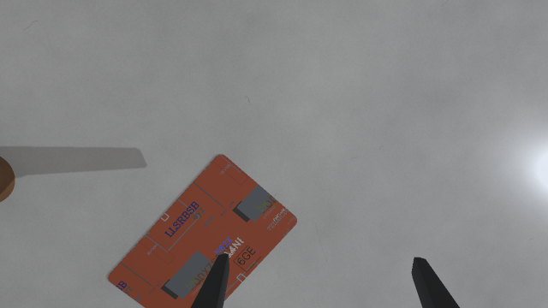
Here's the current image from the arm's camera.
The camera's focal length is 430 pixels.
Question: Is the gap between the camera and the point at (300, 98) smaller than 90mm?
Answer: no

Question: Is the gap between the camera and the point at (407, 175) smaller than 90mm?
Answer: no

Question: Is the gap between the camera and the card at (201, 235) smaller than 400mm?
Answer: yes

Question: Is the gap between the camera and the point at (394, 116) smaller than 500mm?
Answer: yes

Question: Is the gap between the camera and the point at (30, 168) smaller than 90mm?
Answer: no

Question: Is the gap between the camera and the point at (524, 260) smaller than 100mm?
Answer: no

